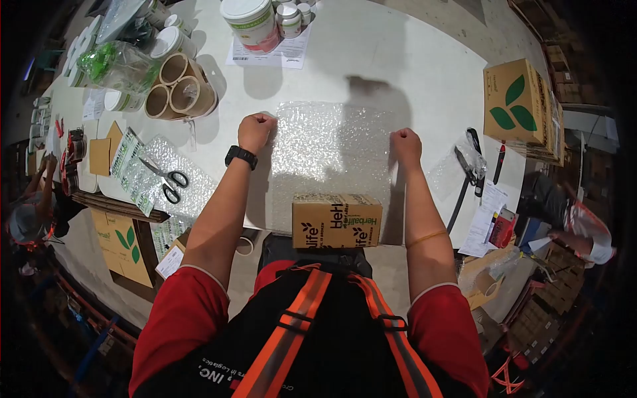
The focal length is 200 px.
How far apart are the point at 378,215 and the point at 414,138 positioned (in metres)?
0.21

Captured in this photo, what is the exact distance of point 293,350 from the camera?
0.603ft

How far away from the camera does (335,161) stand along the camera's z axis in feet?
1.62

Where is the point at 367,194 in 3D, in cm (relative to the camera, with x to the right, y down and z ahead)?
(14.0, -1.8, 52.4)

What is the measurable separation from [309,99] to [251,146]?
0.19m

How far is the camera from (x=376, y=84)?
0.46m

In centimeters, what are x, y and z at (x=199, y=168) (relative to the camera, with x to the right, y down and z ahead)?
(-30.8, -8.9, 48.3)

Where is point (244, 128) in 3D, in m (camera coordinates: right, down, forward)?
(-0.147, -0.155, 0.396)

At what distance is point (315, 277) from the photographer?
0.34m

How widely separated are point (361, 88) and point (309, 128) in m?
0.18

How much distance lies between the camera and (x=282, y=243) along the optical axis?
58.2 centimetres

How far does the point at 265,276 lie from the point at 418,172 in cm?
43.8

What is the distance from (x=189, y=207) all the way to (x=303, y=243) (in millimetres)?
349

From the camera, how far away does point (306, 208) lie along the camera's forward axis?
0.41 m

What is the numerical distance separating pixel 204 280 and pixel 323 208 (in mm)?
267

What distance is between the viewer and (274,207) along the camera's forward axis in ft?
1.71

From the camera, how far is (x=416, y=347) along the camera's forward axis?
8.19 inches

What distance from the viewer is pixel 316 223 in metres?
0.42
